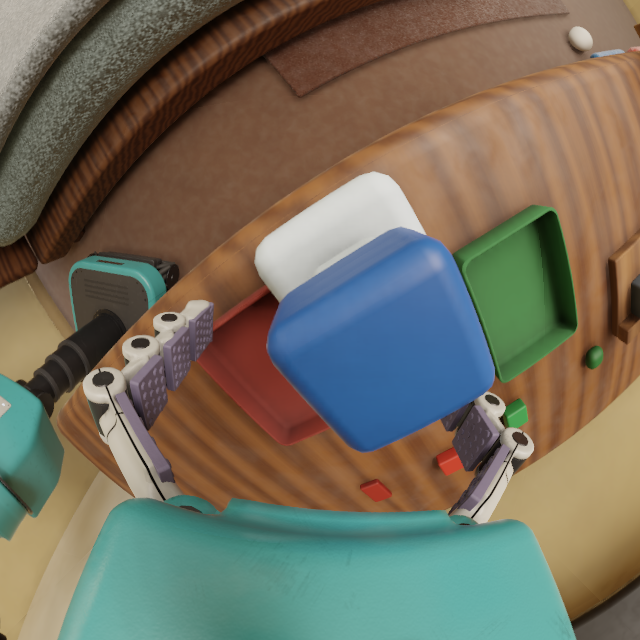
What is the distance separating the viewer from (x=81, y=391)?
0.30 m

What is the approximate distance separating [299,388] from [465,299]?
0.03 metres

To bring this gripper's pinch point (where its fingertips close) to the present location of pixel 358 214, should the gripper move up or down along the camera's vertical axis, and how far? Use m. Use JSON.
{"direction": "up", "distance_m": 0.045}

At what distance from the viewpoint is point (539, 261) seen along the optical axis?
21.3 cm

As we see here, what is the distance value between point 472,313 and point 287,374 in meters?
0.03

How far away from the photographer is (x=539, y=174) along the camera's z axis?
0.18m

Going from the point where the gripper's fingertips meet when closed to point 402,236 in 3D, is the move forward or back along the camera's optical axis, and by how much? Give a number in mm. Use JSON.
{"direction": "back", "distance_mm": 104}

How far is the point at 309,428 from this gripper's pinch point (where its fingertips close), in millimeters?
155

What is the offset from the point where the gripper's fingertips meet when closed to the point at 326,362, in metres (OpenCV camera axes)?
(0.000, -0.005, -0.105)

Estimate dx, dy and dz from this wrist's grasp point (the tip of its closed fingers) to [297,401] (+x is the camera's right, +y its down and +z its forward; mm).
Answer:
(-23, 70, 127)

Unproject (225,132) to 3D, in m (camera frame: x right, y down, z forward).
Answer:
(-0.351, -0.697, 0.865)

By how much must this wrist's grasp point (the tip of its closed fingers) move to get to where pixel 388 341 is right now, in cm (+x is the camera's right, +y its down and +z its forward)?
(1.0, -0.8, -10.7)

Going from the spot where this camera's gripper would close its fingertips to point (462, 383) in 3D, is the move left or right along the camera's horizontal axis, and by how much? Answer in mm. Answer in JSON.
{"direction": "right", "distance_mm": 25}

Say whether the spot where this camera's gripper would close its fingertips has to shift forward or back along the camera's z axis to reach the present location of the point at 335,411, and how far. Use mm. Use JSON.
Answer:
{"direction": "back", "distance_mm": 101}

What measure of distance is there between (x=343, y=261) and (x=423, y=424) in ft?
0.12

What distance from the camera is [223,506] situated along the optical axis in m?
0.38

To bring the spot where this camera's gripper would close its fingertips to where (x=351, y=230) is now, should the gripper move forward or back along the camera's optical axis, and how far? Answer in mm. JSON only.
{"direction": "back", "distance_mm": 62}

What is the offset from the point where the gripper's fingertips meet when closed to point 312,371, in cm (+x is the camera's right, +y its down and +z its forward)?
(-0.2, -0.3, -10.4)

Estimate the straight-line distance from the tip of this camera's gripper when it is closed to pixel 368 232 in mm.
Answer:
74

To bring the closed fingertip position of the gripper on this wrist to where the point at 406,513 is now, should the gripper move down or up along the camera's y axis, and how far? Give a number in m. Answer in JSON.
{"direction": "down", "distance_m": 0.027}
